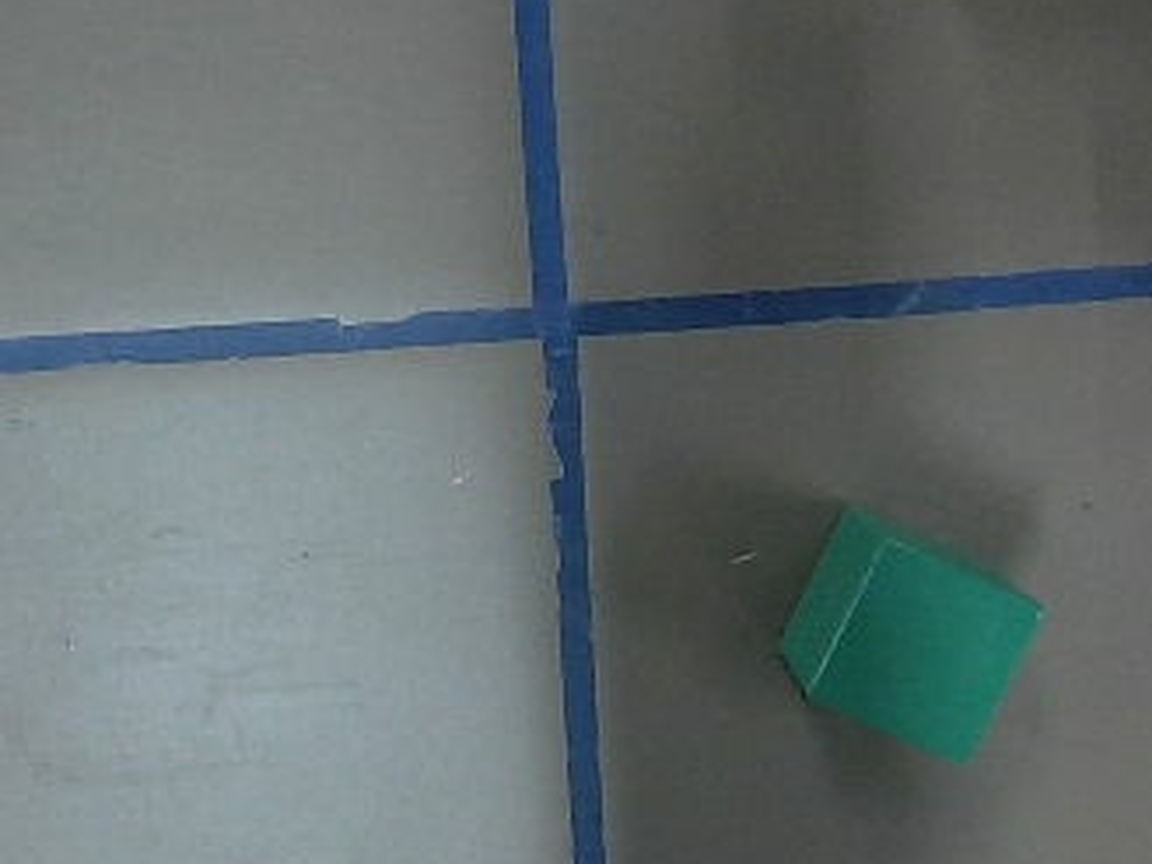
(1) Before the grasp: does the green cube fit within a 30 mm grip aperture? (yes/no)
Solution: No
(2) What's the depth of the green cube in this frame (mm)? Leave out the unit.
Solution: 437
